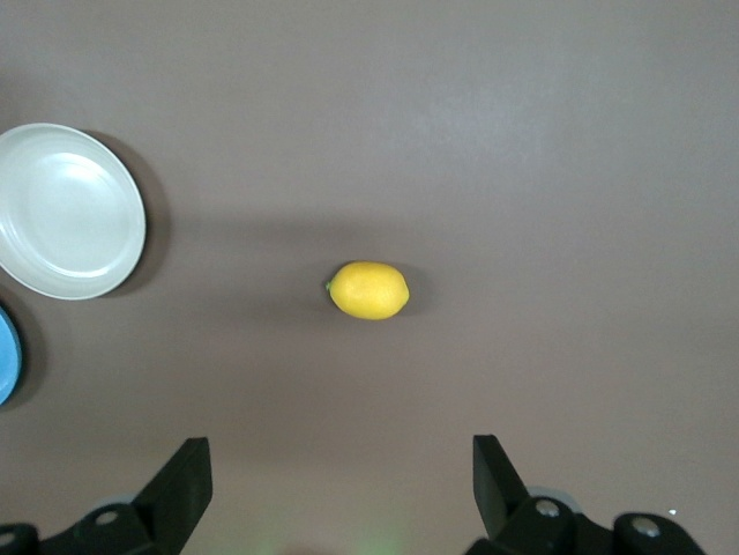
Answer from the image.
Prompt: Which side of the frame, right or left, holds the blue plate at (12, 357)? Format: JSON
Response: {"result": "left"}

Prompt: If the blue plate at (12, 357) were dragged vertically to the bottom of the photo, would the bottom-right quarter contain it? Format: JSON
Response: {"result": "no"}

